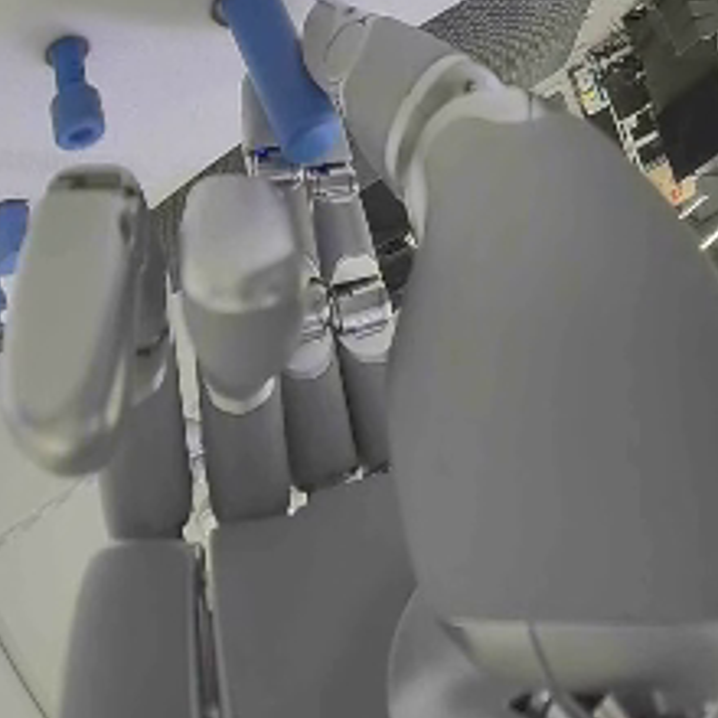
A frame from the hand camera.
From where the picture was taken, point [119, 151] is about fifteen centimetres away.
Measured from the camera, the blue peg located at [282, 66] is ten centimetres away.
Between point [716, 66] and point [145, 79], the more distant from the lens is point [716, 66].
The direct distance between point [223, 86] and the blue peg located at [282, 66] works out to six centimetres.
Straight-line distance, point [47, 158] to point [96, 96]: six centimetres.
